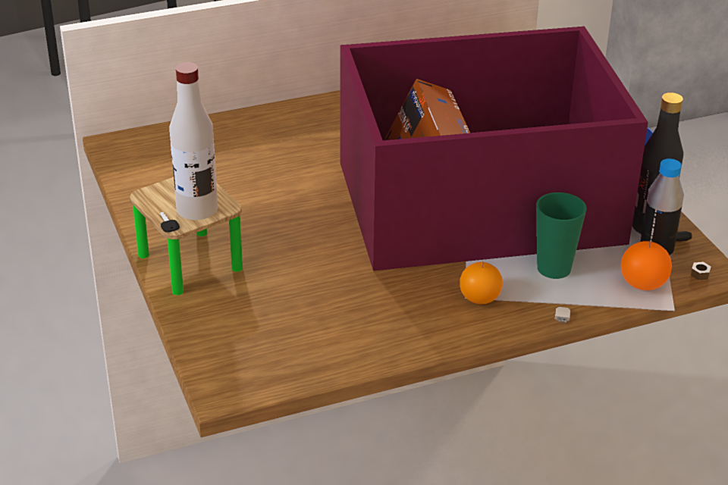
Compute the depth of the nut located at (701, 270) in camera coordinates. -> approx. 6.7 ft
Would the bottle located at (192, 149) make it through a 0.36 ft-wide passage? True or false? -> true
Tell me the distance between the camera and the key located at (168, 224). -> approx. 6.4 ft
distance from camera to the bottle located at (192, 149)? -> approx. 6.2 ft
